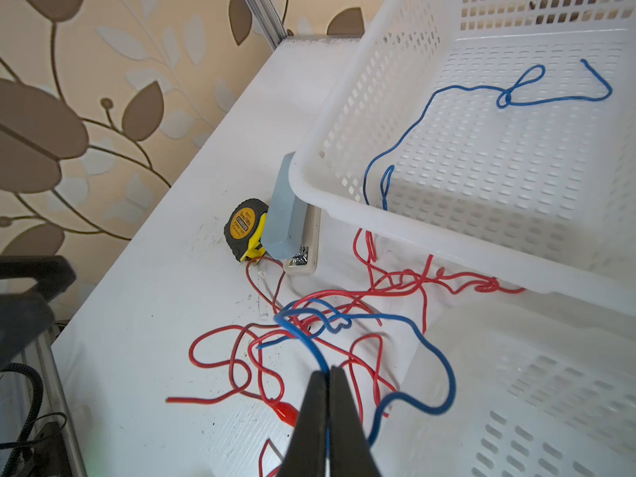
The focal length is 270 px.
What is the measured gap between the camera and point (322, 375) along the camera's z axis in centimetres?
8.8

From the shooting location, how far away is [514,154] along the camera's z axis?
26.1 centimetres

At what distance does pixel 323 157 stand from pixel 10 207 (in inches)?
20.29

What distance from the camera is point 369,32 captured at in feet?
0.898

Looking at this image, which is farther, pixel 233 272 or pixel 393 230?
pixel 233 272

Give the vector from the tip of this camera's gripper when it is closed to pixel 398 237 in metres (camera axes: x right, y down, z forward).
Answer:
(0.051, -0.049, 0.078)

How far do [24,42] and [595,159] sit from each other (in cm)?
69.8

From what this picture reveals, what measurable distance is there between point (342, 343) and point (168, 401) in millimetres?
227

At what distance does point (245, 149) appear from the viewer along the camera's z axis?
47.2 centimetres

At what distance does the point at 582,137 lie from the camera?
239mm

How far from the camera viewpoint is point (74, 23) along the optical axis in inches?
16.02

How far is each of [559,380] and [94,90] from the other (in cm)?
65.6

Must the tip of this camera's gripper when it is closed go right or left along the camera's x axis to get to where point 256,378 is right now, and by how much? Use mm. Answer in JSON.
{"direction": "left", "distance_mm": 67}

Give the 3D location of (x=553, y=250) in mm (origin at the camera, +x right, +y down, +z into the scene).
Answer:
(196, 9, 216)

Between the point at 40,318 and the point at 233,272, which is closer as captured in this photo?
the point at 40,318

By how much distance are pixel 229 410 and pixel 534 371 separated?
27.5 cm

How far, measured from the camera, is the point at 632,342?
0.108 metres

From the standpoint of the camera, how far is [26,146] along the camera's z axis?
16.51 inches

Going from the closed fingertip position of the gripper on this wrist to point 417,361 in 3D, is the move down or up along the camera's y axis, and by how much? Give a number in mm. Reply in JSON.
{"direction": "down", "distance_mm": 51}

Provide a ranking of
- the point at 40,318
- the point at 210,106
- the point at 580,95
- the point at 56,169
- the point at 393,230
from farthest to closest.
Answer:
the point at 210,106 → the point at 56,169 → the point at 580,95 → the point at 393,230 → the point at 40,318

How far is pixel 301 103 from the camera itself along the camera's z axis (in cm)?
46.0

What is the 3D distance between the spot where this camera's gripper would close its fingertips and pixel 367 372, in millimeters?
170

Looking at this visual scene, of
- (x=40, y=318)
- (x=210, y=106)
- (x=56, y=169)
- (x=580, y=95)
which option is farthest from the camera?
(x=210, y=106)

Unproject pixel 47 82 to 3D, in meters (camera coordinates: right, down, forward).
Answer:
(-0.404, -0.219, 0.409)

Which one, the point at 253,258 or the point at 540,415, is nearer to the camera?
the point at 540,415

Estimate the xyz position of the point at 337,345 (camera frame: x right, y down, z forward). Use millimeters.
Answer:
(20, 99, 268)

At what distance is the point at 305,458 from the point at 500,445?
20.2cm
